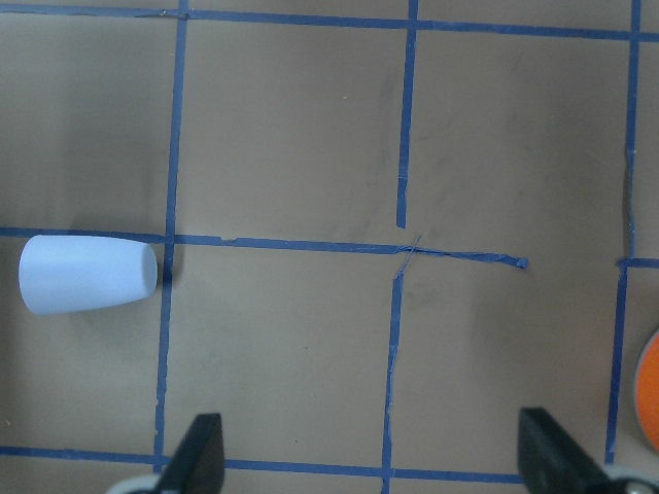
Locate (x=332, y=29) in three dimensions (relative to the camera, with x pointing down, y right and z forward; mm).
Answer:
(-230, 1, 501)

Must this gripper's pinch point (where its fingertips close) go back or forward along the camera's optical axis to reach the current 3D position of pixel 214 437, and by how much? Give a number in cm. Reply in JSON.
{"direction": "back", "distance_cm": 2.5}

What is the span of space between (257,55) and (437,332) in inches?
13.74

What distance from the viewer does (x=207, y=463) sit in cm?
12.8

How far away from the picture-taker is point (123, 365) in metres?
0.511

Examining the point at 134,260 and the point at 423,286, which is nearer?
the point at 134,260

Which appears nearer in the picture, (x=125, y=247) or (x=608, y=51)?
(x=125, y=247)

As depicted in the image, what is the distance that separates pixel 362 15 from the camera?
50.0 centimetres

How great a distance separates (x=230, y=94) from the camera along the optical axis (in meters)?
0.503

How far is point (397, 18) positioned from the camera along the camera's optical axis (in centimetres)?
50.0

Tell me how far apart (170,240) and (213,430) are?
40.1cm

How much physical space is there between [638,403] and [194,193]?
1.673 ft

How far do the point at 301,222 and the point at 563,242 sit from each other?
0.278 meters

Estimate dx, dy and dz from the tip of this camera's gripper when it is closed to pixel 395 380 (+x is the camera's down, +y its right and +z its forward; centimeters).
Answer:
(8.2, 5.7, 34.9)

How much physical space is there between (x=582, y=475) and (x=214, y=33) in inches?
20.23

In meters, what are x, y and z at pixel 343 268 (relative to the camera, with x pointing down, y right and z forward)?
(0.021, 0.013, 0.507)

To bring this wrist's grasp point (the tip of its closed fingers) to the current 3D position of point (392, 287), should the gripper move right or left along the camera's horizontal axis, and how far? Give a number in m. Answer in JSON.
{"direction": "right", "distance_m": 0.053}

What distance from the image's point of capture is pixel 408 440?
510mm

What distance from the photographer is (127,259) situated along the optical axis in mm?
450

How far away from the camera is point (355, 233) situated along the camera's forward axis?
506mm

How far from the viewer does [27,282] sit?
432 millimetres

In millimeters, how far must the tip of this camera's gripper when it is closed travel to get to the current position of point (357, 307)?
347

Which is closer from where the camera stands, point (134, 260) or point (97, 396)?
point (134, 260)

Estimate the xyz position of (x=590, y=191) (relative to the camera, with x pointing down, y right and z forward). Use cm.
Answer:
(-6.0, 27.4, 50.4)

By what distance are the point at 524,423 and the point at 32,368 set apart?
535mm
